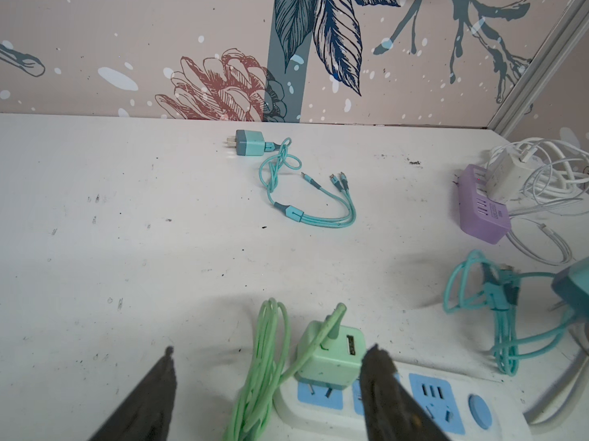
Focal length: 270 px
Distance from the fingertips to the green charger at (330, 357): 98 millimetres.
